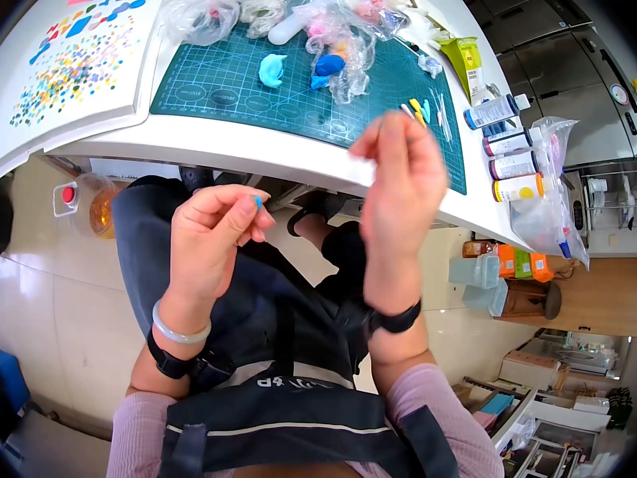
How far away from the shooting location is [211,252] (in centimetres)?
17.0

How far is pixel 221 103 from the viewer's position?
0.629 feet

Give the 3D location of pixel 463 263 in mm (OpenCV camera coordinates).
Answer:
(979, 158, 1436)

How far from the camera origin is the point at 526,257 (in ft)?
4.247

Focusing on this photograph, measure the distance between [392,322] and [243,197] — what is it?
19.8 centimetres

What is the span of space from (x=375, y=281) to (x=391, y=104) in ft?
0.768

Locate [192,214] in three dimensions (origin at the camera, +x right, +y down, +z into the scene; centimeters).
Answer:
(-10.0, -2.0, 17.6)

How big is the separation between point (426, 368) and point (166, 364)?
1.000 ft

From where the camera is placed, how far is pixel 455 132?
0.355 metres

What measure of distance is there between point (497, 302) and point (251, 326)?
74.33 inches

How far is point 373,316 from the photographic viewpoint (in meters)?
0.252

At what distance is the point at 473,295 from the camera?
1.724 metres

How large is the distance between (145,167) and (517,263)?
222.8cm

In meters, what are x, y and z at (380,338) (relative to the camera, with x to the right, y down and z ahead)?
(0.077, 0.122, 0.276)

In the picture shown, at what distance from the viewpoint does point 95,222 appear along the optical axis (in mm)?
660

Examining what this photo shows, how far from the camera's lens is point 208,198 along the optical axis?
17.8 centimetres

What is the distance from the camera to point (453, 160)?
0.340m
